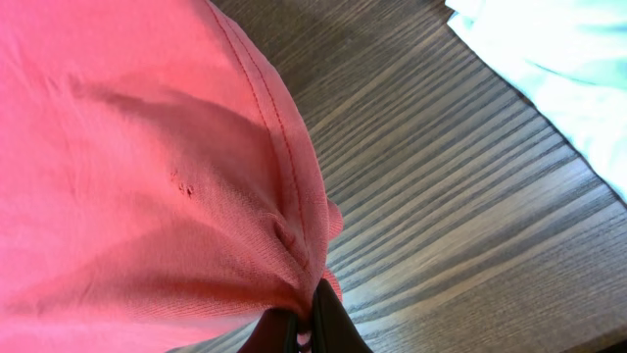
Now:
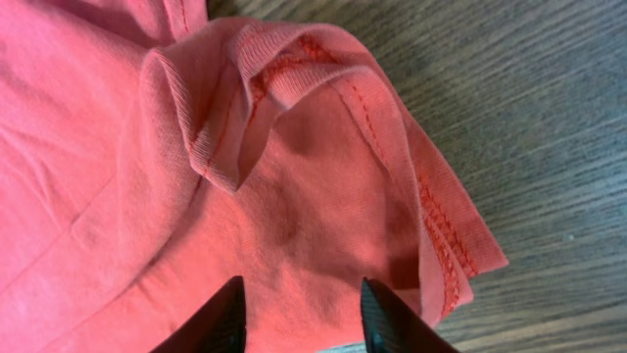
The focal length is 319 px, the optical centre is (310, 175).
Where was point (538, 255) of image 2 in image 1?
[339, 55]
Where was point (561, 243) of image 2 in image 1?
[347, 45]
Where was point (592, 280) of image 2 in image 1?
[366, 62]
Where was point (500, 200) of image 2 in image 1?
[314, 28]
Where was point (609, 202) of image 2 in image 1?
[360, 16]
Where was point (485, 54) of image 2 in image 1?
out of view
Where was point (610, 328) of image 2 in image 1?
[381, 88]
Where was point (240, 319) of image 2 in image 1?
on the gripper
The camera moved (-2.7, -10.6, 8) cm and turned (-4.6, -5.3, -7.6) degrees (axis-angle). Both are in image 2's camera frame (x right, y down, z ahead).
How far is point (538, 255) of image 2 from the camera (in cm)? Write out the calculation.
In image 1: (339, 55)
Lens distortion: small
Without the rotation = (339, 55) rotated by (4.6, 5.3, 7.6) degrees = (389, 30)
Shift in y = 30 - 255 = -225 px
Pixels from centre = 30 - 175 = -145 px
Depth = (focal length × move down - pixels from centre × move ahead) / shift = (319 × (-10.6) - (-145) × 8) / (-225) = (-3381.4 - (-1160)) / (-225) = -2221.4 / (-225) = 9.9 cm
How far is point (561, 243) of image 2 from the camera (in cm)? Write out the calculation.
In image 1: (347, 45)
Lens distortion: small
Without the rotation = (347, 45) rotated by (4.6, 5.3, 7.6) degrees = (399, 20)
Shift in y = 20 - 243 = -223 px
Pixels from centre = 20 - 175 = -155 px
Depth = (focal length × move down - pixels from centre × move ahead) / shift = (319 × (-10.6) - (-155) × 8) / (-223) = (-3381.4 - (-1240)) / (-223) = -2141.4 / (-223) = 9.6 cm
